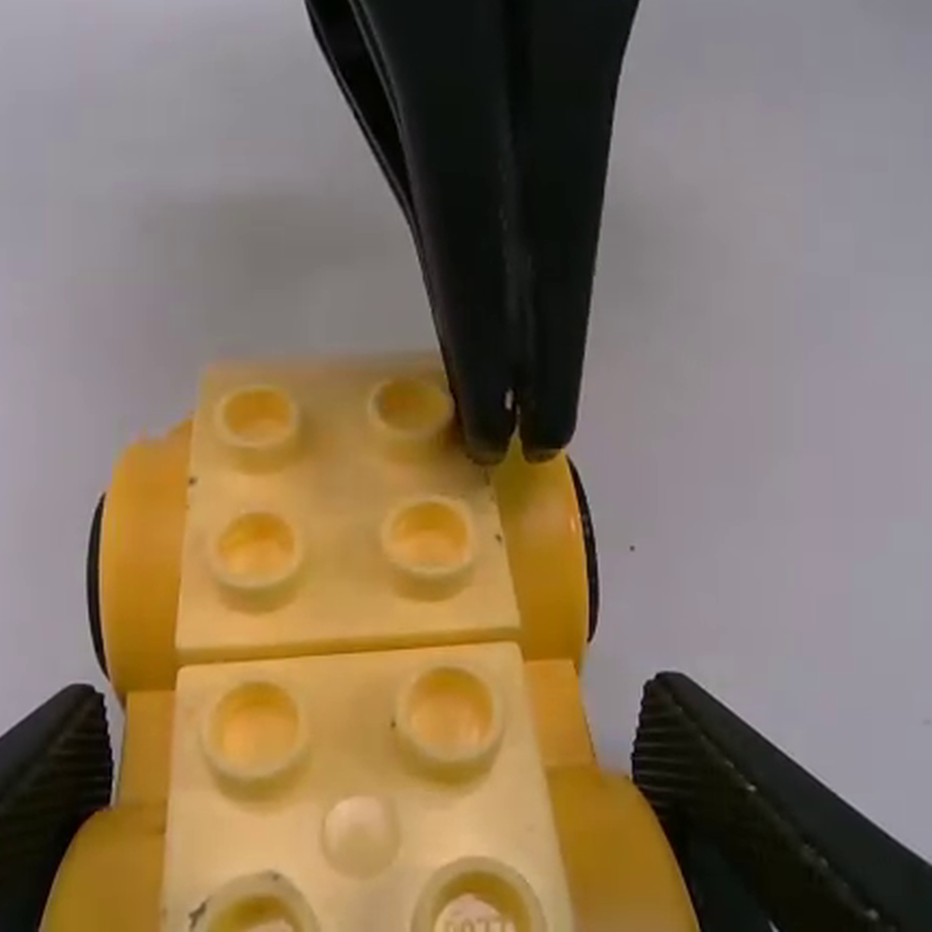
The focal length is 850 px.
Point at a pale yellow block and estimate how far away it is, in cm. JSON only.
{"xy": [341, 782], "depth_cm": 7.1}
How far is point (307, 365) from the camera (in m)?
0.099
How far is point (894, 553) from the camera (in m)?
0.128
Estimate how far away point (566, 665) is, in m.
0.094
